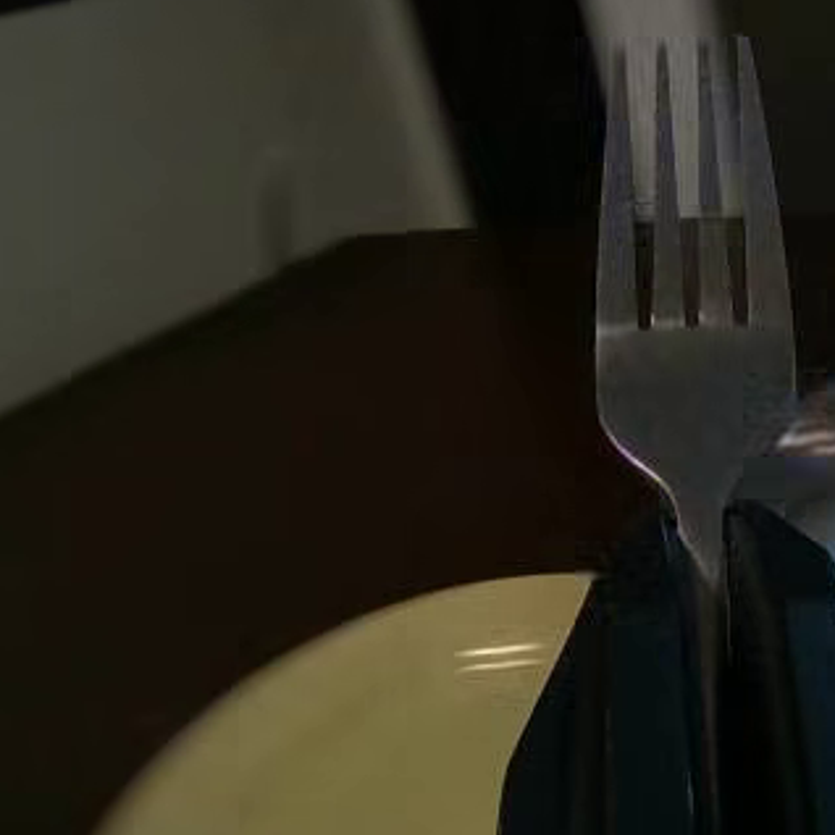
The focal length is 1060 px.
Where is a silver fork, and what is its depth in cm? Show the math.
Position in the image: (694, 389)
Edges: (597, 387), (794, 387)
Size in the image = 794 - 597 = 197 px
Actual size ≈ 2.1 cm
Distance = focal length × actual size / size in the image = 1060 × 2.1 / 197 = 11.3 cm
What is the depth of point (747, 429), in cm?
11.0
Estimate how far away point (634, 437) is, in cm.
11.1
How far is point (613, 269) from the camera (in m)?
0.13
